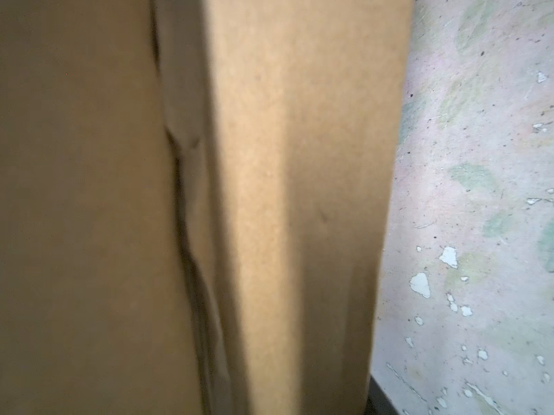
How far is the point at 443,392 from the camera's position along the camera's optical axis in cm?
18.5

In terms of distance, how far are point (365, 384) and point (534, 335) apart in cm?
17.9

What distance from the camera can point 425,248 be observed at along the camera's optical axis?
20.7 centimetres

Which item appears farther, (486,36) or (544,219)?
(486,36)

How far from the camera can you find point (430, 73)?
0.22 meters

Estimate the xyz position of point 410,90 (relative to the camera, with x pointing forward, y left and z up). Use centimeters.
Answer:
(23.0, -13.1, 10.5)

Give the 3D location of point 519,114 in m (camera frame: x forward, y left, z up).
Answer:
(0.164, -0.173, 0.061)

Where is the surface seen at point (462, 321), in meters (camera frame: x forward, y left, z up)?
(0.179, -0.154, -0.089)

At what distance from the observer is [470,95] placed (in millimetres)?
189

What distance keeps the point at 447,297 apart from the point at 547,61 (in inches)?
6.69

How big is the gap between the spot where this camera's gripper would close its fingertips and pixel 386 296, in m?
0.19

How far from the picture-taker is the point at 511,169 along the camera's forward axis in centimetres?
16.4

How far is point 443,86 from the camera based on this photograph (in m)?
0.21

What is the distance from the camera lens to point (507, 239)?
0.531ft

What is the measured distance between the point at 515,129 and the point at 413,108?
0.08 m

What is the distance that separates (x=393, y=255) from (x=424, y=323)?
64mm

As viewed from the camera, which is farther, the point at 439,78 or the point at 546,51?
the point at 439,78

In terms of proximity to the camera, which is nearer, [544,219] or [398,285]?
[544,219]

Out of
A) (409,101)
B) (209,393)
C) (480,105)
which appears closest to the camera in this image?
(209,393)

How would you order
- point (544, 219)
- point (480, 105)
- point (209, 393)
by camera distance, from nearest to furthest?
point (209, 393) < point (544, 219) < point (480, 105)

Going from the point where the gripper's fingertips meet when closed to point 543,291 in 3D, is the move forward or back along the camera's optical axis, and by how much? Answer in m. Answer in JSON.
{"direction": "forward", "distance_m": 0.055}

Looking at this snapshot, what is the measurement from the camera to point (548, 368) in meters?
0.14

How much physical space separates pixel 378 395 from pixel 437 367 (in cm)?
19.2

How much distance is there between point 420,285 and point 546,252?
8.8 centimetres

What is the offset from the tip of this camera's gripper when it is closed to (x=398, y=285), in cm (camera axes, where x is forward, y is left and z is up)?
(13.6, -12.1, -1.7)

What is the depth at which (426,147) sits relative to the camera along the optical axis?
0.21 meters

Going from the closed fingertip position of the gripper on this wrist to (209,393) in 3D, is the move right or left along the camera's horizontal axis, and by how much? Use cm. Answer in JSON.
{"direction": "left", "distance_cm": 2.2}
